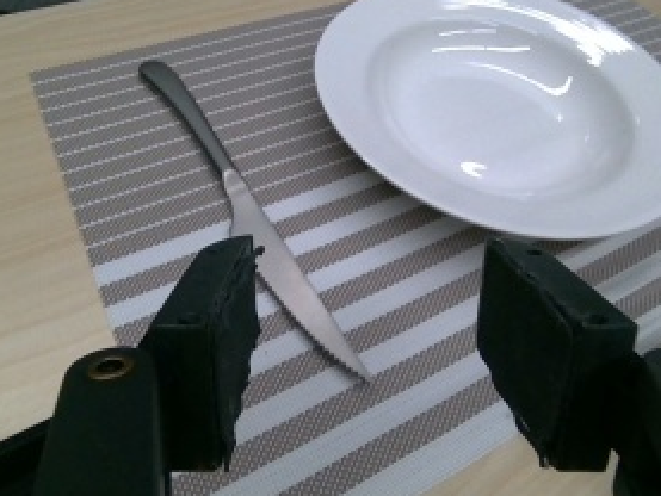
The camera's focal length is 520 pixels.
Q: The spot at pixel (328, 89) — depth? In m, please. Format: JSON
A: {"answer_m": 0.268}
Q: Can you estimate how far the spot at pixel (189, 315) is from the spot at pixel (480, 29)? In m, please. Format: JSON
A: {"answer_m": 0.323}
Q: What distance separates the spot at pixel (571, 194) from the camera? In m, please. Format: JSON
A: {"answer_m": 0.266}
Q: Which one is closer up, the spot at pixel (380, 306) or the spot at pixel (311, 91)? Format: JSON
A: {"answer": "spot at pixel (380, 306)"}
